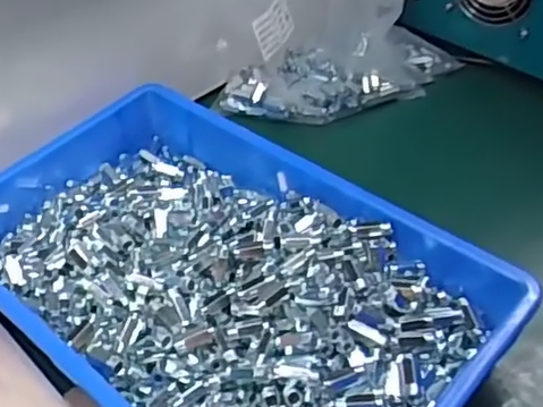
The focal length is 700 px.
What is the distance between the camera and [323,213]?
0.522 meters

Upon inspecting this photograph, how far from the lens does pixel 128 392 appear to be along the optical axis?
1.466 feet

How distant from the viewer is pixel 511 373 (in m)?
0.505

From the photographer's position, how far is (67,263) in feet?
1.672

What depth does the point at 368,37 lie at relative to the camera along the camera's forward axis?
25.67 inches

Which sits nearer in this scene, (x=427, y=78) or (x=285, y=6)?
(x=285, y=6)

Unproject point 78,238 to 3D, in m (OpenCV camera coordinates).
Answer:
(-0.145, 0.027, 0.522)

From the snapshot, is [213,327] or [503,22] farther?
[503,22]

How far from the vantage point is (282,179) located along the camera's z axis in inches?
22.67

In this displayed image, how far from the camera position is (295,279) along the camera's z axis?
1.584ft

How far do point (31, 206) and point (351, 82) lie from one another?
0.336 meters

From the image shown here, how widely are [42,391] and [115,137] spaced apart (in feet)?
0.803

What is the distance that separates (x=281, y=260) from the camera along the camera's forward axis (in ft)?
1.633

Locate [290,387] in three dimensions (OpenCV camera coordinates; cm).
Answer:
(1.0, 10.9, 44.0)

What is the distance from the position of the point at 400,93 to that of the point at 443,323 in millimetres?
293

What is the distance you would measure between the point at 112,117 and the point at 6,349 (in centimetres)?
22.9

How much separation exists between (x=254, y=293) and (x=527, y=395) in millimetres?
186

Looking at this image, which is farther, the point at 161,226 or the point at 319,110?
the point at 319,110

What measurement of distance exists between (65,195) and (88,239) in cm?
8.3

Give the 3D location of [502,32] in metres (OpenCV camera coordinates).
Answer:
(0.229, -0.172, 0.724)

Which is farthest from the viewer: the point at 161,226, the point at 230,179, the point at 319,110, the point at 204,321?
the point at 319,110

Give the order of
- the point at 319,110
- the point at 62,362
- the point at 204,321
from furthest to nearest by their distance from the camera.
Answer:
the point at 319,110 → the point at 204,321 → the point at 62,362

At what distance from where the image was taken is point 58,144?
0.577m
